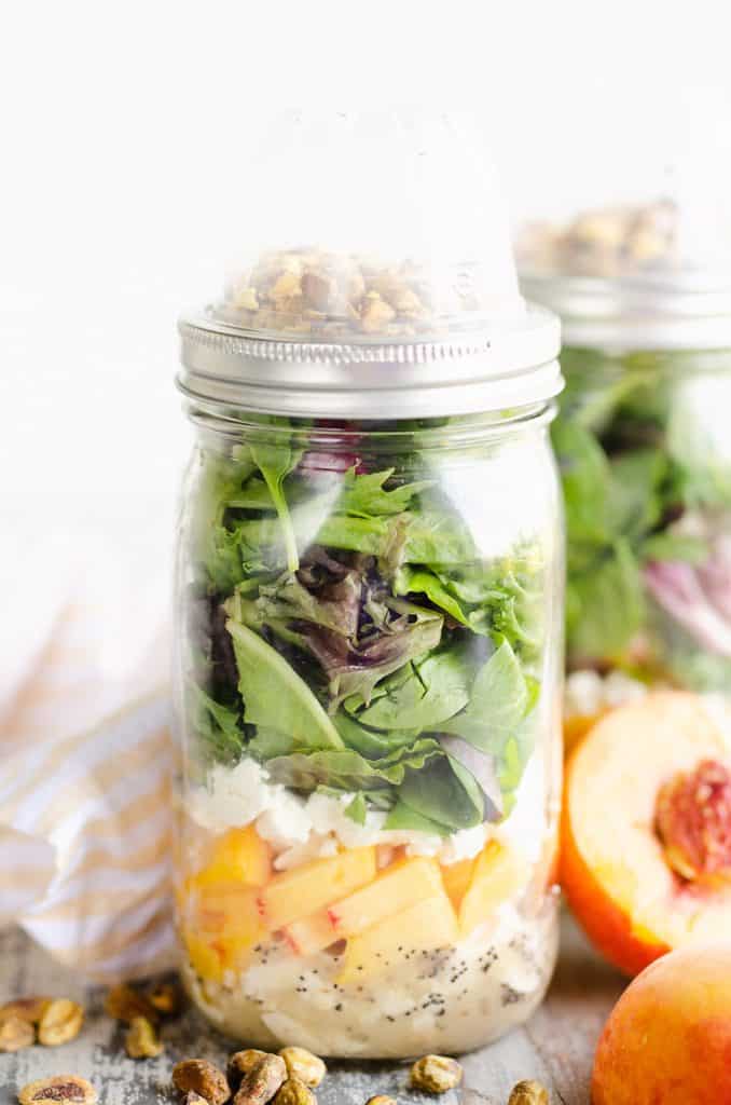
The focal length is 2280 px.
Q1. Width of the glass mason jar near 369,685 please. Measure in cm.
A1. about 9.2 cm

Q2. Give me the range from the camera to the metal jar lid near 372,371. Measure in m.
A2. about 0.530 m

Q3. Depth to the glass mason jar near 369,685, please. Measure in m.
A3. about 0.534 m

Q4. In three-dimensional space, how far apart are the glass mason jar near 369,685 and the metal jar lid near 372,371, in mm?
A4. about 73 mm

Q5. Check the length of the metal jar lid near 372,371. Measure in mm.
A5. about 89 mm

